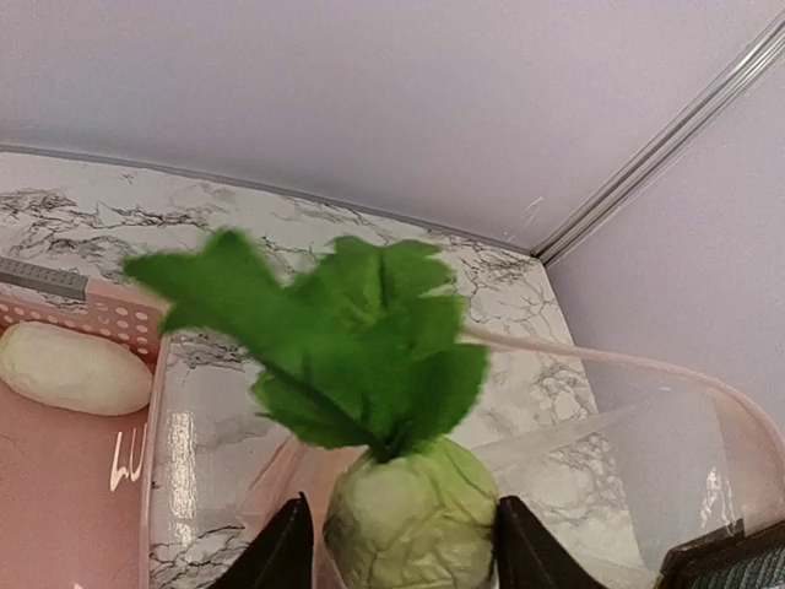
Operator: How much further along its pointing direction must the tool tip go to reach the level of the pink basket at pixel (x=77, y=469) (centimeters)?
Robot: 8.2 centimeters.
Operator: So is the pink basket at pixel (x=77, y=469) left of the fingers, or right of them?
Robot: Left.
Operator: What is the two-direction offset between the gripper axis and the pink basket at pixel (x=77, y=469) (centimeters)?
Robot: 22.7 centimeters to the left, 10.8 centimeters down.
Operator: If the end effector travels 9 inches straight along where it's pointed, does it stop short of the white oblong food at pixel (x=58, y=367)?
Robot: Nope.
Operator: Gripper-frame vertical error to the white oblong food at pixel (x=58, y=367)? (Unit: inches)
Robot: 1.4 inches down.
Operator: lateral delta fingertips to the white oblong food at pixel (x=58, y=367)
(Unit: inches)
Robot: 8.8 inches to the left.
